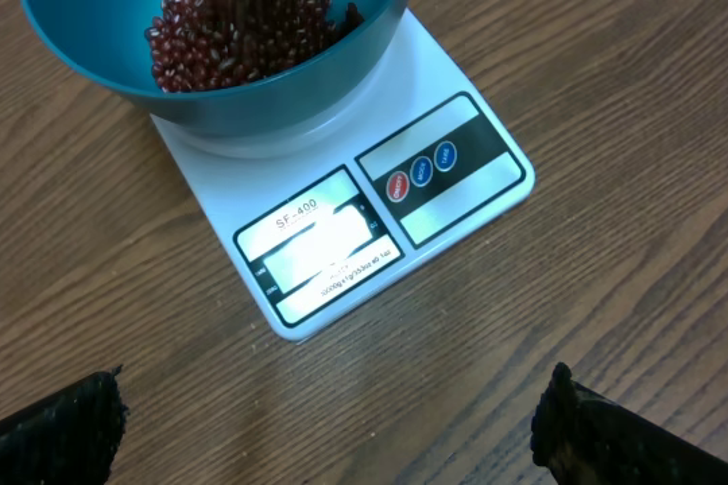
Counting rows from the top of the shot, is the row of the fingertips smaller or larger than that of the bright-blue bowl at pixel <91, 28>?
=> larger
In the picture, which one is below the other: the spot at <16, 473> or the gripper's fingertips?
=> the spot at <16, 473>
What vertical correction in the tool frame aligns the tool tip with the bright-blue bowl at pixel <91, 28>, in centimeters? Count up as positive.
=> 7.3
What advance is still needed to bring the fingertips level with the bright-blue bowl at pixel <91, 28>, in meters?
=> 0.148
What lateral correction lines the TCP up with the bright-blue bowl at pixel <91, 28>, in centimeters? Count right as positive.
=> -11.2
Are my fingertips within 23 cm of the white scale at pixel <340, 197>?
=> yes
